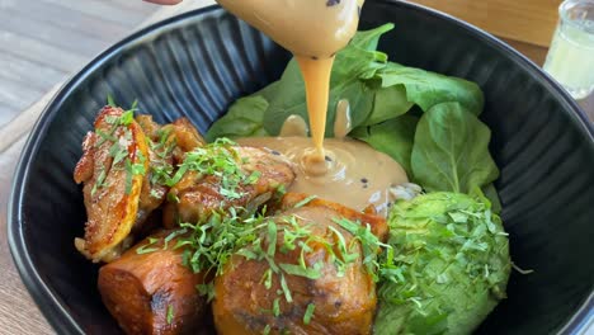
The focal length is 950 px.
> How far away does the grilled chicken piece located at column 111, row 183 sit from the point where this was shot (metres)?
0.305 metres, roughly.
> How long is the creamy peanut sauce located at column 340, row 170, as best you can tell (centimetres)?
I'd guess 6.6 centimetres.
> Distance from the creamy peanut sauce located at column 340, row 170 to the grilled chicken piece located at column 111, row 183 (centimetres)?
Looks like 9.4 centimetres.
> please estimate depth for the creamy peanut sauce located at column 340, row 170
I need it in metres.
I'd say 0.360 metres.
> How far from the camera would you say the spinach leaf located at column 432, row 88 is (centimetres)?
That's 36.3 centimetres.
